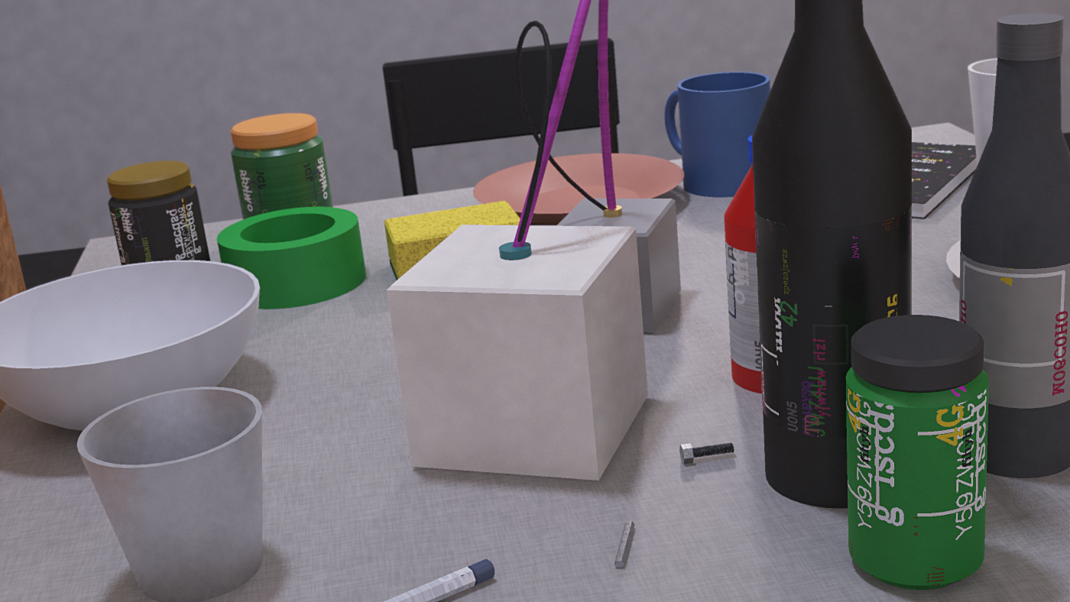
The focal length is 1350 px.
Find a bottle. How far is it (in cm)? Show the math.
Pixel: (1022, 254)
Opposite edges: (1014, 14), (1014, 477)
Apparent size = 477 - 14 = 463 px
True size: about 23.5 cm
Depth = focal length * true size / apparent size = 1350 * 23.5 / 463 = 68.5 cm
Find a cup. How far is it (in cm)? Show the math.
Pixel: (186, 501)
Opposite edges: (98, 494), (262, 493)
Apparent size = sqrt((262 - 98)^2 + (494 - 493)^2) = 164 px
True size: about 7.7 cm
Depth = focal length * true size / apparent size = 1350 * 7.7 / 164 = 63.4 cm
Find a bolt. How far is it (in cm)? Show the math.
Pixel: (703, 451)
Opposite edges: (680, 453), (734, 452)
Apparent size = sqrt((734 - 680)^2 + (453 - 452)^2) = 54 px
True size: about 3.0 cm
Depth = focal length * true size / apparent size = 1350 * 3.0 / 54 = 75.0 cm
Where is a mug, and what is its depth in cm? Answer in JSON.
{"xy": [715, 128], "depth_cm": 119.0}
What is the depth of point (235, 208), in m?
4.54
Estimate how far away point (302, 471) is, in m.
0.78
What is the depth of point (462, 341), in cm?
72.9
